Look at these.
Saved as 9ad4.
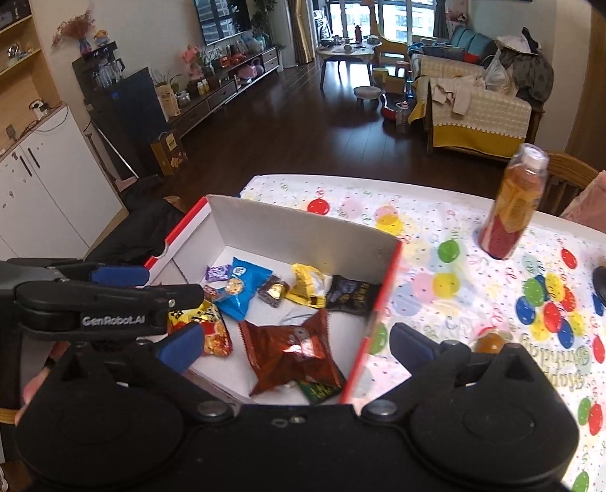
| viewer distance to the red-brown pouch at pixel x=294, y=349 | 0.257 m |
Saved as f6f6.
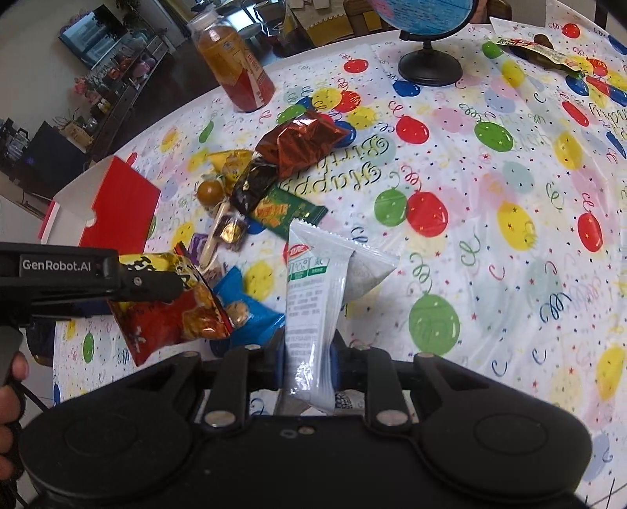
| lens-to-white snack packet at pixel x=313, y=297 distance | 0.132 m |
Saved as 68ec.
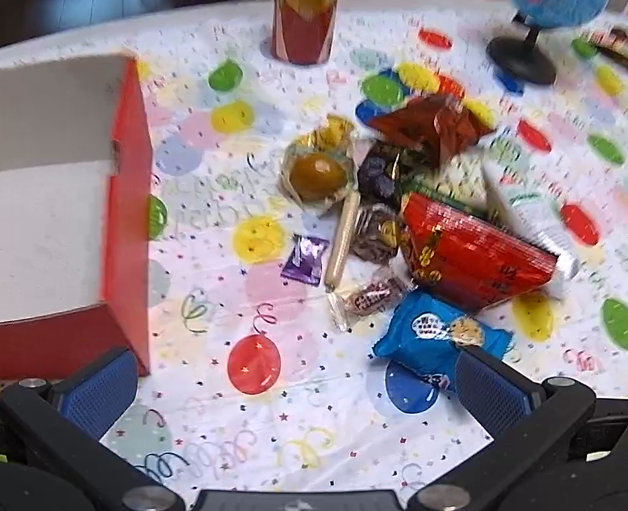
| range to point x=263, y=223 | 0.397 m |
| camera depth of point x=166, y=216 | 0.393 m |
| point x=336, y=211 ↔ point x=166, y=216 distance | 0.139 m |
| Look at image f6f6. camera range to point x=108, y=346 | 0.357 m |
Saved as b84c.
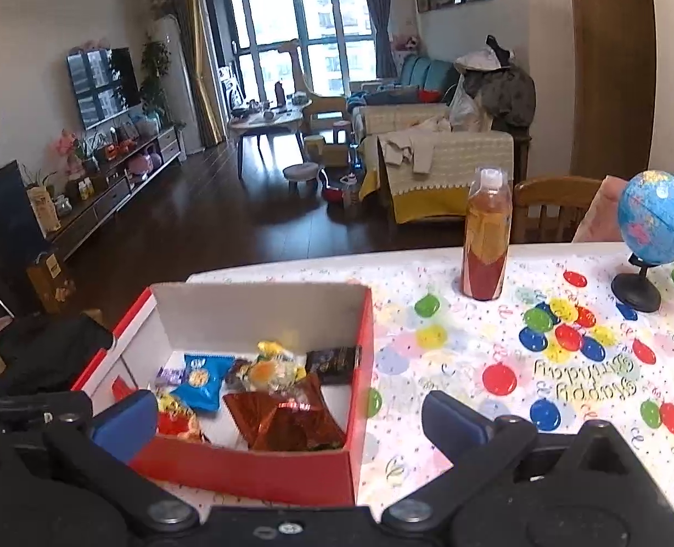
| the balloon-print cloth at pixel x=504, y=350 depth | 0.485 m |
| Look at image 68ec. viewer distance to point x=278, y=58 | 0.521 m |
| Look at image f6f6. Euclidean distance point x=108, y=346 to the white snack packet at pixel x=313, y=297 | 0.393 m |
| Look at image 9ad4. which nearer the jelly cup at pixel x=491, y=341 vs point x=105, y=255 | The jelly cup at pixel x=491, y=341 |
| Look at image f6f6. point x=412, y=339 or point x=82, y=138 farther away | Point x=82, y=138 |
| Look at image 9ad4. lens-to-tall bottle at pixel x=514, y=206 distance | 0.321 m |
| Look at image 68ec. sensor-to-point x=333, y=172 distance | 0.398 m |
